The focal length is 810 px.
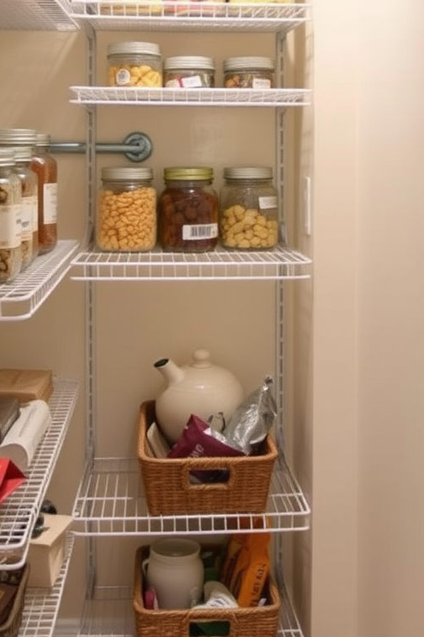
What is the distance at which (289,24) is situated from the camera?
6.43 ft

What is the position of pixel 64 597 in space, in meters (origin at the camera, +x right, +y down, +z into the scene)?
(-0.39, 0.73, 2.28)

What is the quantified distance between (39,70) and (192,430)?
39.7 inches

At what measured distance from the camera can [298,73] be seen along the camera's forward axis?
82.0 inches

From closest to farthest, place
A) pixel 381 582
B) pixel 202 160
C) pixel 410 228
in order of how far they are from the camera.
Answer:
pixel 410 228 → pixel 381 582 → pixel 202 160

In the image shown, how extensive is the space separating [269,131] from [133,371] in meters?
0.75

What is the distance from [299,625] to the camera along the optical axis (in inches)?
84.8

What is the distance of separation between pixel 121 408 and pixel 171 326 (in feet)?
0.86

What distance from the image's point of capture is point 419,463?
153 cm

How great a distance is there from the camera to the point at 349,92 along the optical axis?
1.90 metres

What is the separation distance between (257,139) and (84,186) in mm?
485

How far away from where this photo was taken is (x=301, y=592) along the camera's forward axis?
86.6 inches

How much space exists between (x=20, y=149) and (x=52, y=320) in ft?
2.29

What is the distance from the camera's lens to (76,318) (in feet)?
7.16

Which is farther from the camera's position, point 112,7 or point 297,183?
point 297,183

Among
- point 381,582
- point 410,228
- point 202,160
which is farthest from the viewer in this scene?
point 202,160

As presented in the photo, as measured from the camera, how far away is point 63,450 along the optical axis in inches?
88.5

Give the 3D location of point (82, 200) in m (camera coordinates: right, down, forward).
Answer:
(-0.35, -0.32, 2.14)

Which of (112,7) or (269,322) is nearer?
(112,7)

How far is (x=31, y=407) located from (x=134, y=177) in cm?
58

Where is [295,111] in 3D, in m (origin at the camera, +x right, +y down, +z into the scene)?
(0.22, -0.56, 2.13)

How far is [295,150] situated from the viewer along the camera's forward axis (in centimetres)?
216
